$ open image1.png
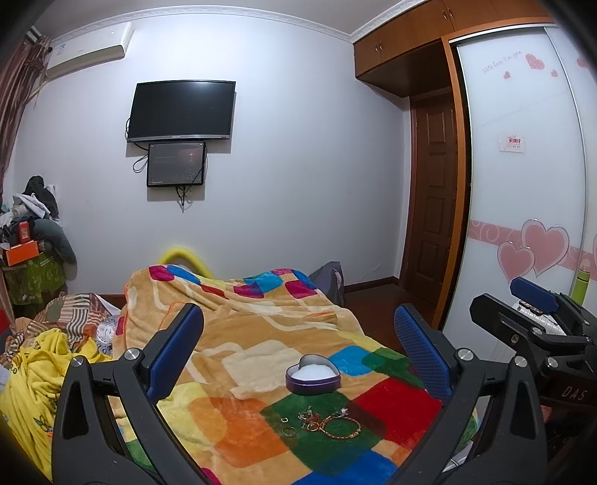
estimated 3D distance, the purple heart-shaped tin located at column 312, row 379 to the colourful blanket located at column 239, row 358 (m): 0.182
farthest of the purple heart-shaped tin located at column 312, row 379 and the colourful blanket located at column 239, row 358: colourful blanket
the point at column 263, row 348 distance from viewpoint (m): 0.482
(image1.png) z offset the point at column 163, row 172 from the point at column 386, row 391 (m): 0.896
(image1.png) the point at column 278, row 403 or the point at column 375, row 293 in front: point at column 278, row 403
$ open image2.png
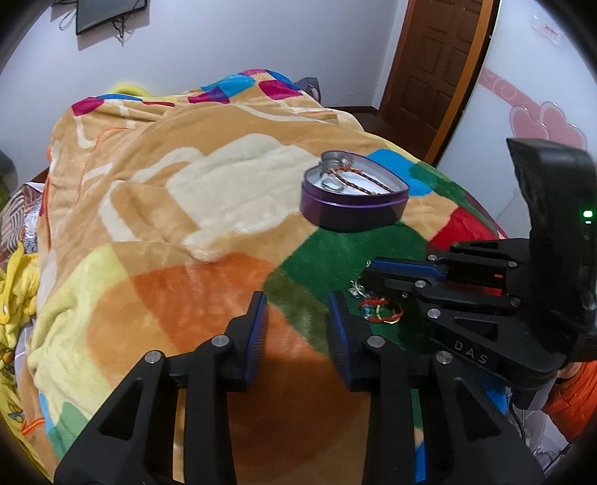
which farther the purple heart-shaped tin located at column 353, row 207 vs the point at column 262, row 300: purple heart-shaped tin located at column 353, row 207
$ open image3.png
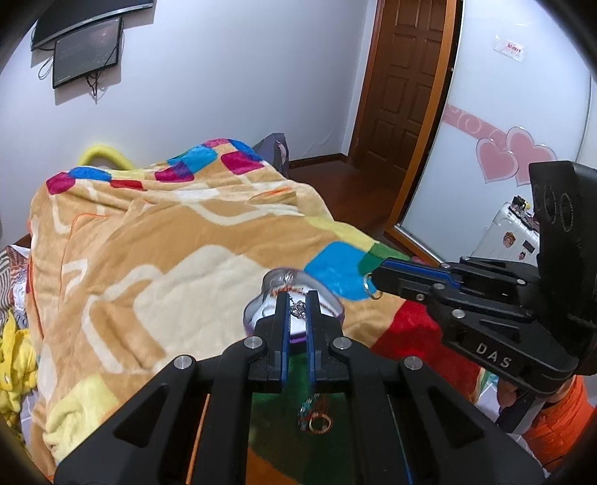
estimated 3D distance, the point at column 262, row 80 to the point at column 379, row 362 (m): 1.622
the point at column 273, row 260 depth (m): 0.313
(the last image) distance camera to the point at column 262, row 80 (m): 1.233
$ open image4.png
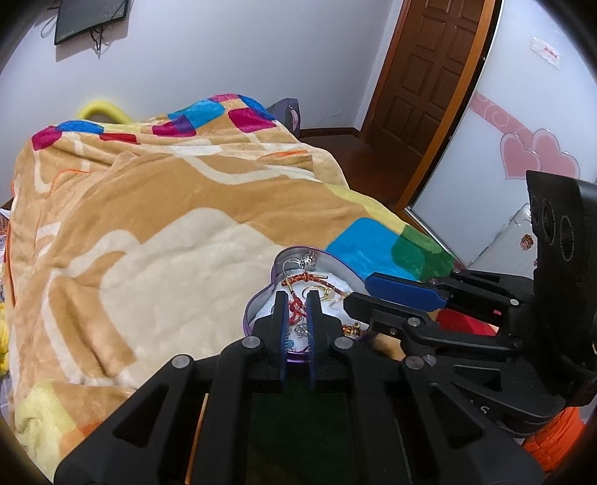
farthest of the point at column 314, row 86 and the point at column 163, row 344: point at column 314, row 86
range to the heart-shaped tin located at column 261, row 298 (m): 0.154
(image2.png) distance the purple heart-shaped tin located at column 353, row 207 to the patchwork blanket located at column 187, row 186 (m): 0.165
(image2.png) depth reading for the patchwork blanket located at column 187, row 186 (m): 0.213
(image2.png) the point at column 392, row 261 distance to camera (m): 0.153
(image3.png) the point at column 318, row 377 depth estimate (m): 0.066
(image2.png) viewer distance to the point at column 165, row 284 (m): 0.129
